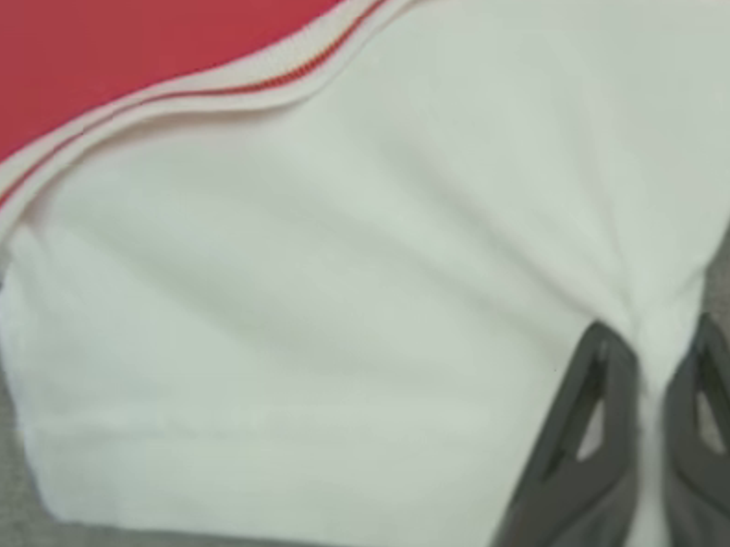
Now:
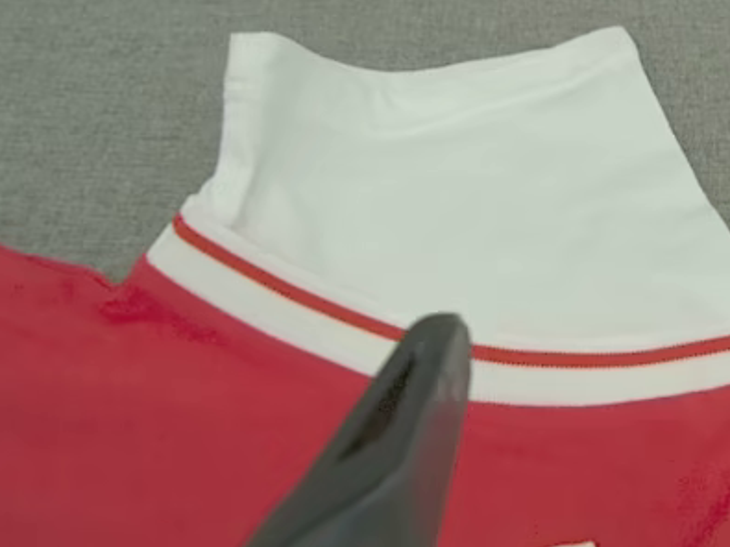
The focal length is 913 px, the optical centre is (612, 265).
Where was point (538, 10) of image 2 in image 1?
out of view
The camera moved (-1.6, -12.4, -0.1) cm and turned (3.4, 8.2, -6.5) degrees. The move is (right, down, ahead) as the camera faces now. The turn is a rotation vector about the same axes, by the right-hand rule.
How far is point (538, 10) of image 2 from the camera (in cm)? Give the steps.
Same point in image 1: out of view, so can't triangulate
Depth ≈ 29.7 cm
